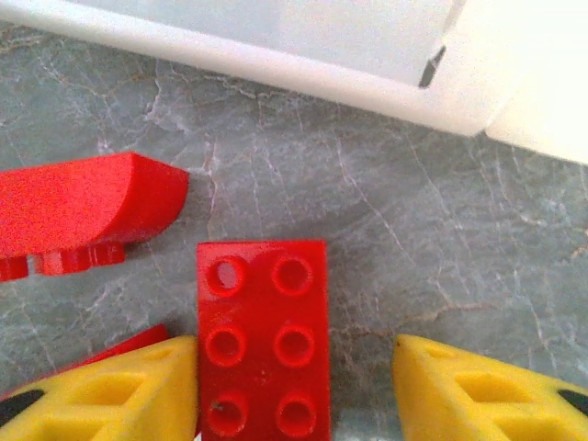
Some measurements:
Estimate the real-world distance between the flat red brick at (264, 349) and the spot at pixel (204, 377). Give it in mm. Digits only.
15
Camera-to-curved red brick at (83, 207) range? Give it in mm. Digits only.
76
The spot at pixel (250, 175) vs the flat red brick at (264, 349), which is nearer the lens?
flat red brick at (264, 349)
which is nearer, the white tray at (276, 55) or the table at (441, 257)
white tray
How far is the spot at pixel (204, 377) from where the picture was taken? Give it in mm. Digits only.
81
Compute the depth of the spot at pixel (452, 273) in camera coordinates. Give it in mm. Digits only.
101
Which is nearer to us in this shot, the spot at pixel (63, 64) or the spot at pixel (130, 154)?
spot at pixel (130, 154)
